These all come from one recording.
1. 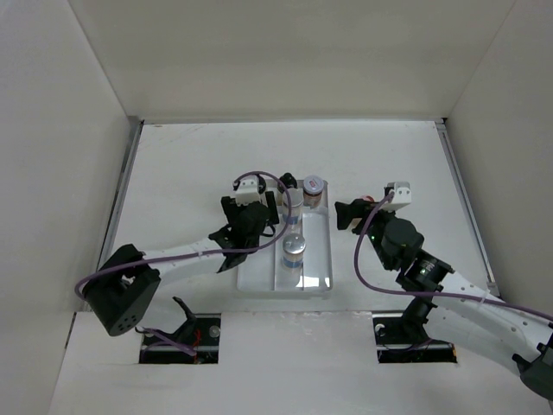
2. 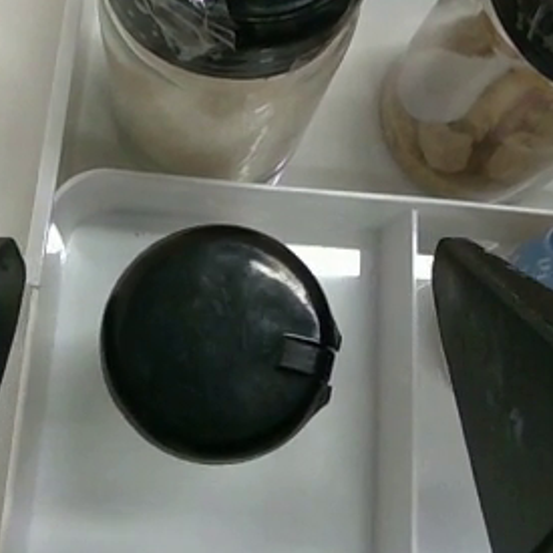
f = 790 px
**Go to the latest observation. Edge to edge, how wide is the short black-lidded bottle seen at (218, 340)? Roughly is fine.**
around 4 centimeters

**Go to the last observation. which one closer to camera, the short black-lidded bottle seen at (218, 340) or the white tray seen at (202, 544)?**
the short black-lidded bottle

